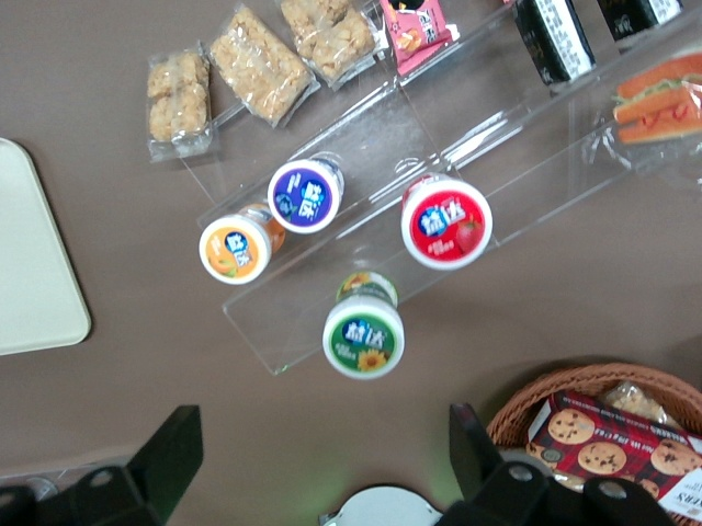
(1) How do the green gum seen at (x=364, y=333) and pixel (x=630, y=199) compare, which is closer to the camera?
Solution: the green gum seen at (x=364, y=333)
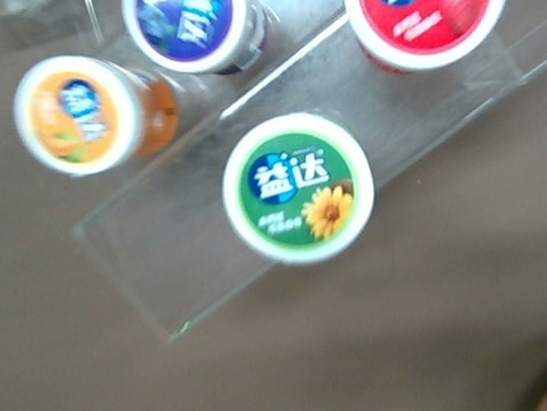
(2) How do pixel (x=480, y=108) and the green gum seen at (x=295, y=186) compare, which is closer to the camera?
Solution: the green gum seen at (x=295, y=186)
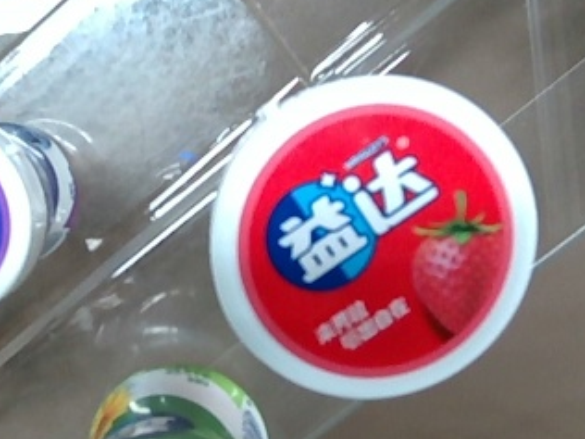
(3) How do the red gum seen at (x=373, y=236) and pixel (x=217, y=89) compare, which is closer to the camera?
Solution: the red gum seen at (x=373, y=236)
